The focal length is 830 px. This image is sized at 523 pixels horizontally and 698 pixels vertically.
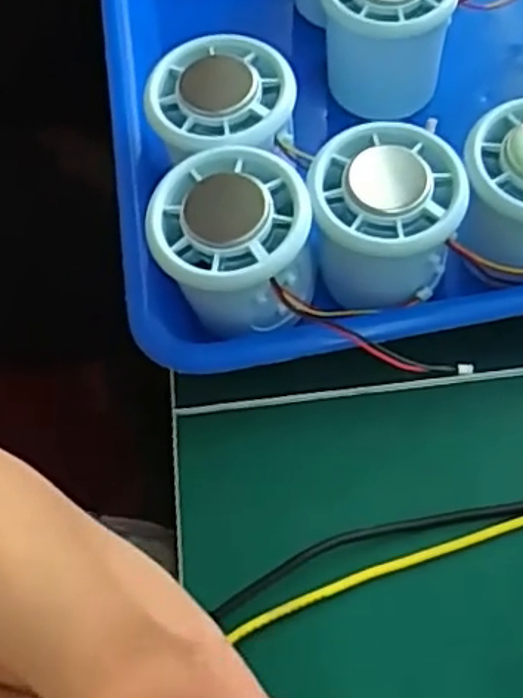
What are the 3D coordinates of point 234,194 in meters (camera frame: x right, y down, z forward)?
(-0.009, -0.053, 0.288)

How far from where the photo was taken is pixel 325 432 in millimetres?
322

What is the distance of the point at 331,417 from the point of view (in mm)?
321

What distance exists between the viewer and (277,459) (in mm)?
325

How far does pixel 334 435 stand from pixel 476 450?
57mm

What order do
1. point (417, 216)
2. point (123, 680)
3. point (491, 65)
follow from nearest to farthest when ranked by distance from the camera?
point (123, 680), point (417, 216), point (491, 65)

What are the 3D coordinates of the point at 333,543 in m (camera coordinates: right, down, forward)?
(0.025, 0.068, 0.288)

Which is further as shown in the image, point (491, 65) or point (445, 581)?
point (491, 65)

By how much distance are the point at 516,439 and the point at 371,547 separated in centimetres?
7.7

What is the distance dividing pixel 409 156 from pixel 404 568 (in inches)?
5.75

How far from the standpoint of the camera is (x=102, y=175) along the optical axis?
75.1cm

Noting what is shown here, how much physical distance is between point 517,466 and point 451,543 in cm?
5.1

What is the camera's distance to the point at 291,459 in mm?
325

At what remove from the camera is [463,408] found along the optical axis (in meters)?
0.318

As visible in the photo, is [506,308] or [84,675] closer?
[84,675]

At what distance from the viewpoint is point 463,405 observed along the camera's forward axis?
31.8 cm

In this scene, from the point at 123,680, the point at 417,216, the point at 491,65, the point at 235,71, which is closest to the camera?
the point at 123,680

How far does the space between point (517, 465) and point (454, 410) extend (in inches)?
1.34

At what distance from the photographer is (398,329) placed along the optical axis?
0.974ft

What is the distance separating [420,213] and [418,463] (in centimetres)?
10.1

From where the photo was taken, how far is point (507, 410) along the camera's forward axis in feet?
1.042

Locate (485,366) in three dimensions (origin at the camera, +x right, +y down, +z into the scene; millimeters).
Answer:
(87, 7, 316)
